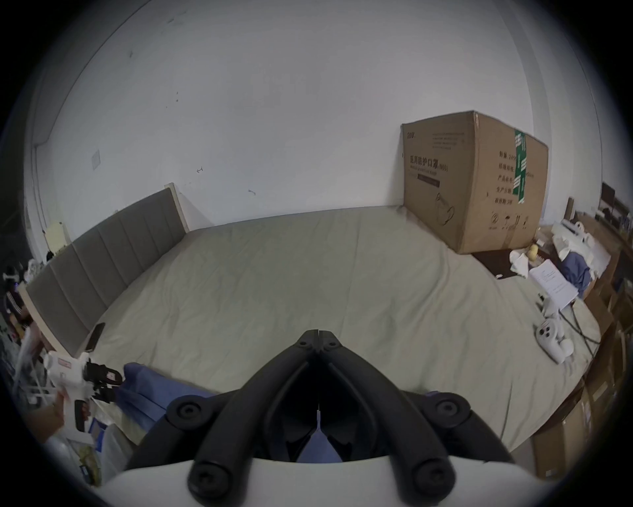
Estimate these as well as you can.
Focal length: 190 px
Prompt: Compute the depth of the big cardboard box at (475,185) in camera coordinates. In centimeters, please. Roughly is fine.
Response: 42 cm

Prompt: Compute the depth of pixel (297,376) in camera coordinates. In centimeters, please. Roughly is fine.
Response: 7 cm

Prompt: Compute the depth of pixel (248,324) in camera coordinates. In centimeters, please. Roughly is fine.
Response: 41 cm

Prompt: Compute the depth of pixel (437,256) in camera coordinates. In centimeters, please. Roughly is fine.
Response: 56 cm

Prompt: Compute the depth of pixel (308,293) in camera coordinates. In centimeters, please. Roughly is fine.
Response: 49 cm

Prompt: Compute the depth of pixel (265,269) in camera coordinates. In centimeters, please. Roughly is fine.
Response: 61 cm

